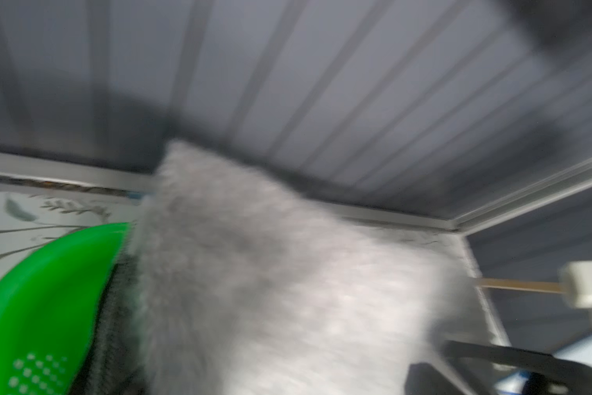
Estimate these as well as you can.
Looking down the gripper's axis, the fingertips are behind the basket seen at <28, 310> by 1.5in.
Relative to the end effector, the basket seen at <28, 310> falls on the left.
